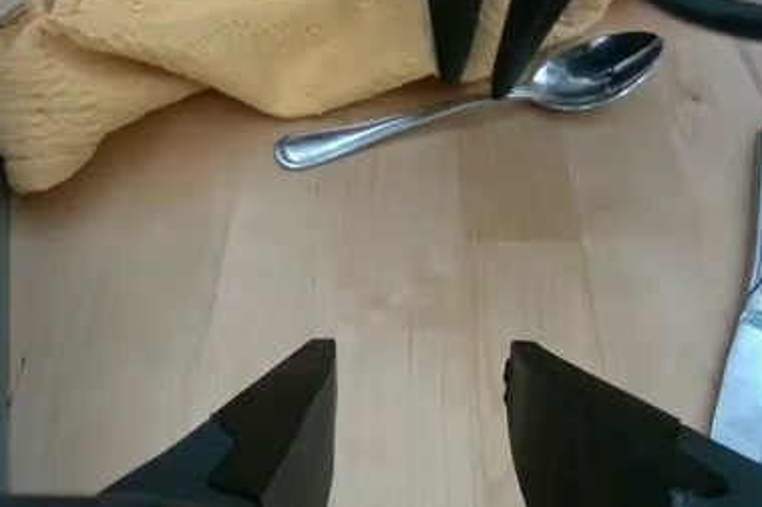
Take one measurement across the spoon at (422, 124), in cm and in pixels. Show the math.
Real span ≈ 18.2 cm
Edge pixels: (283, 166), (660, 53)
Apparent span = √((660 - 283)² + (166 - 53)²) = 394 px
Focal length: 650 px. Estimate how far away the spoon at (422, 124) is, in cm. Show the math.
Distance from the camera = focal length × real span / apparent span = 650 × 18.2 / 394 = 30.0 cm
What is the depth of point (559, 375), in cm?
8.7
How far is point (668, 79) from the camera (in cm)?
30.3
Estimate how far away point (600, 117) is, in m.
0.291
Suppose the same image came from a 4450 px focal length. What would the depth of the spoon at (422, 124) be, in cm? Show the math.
Distance from the camera = focal length × real span / apparent span = 4450 × 18.2 / 394 = 205.6 cm
